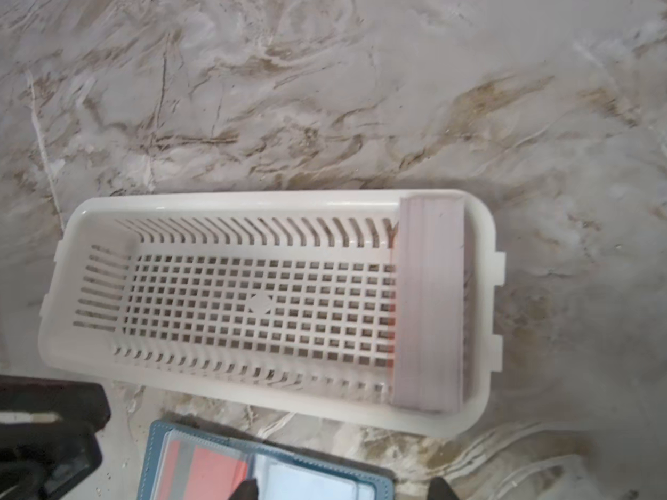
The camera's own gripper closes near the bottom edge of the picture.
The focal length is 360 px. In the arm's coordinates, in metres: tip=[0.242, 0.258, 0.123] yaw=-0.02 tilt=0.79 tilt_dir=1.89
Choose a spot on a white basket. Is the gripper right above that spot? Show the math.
White basket: pixel (227, 295)
Spot straight below the gripper: (401, 447)
Error right in the picture ≈ -0.113 m
Error up in the picture ≈ 0.088 m
Picture right, in the arm's axes = (cos(yaw), sin(yaw)) = (cos(-0.02), sin(-0.02)) = (1.000, -0.020)
Picture up, in the arm's axes = (-sin(yaw), cos(yaw)) = (0.020, 1.000)
Move = error right × picture right + error up × picture up = -0.113 × (1.000, -0.020) + 0.088 × (0.020, 1.000) = (-0.111, 0.090) m
New position = tip + move = (0.242, 0.258) + (-0.111, 0.090) = (0.131, 0.348) m
Distance to move = √((-0.111)² + 0.090²) = 0.143 m
Lined up (within 0.02 m)? 0.143 ≥ 0.02, so no
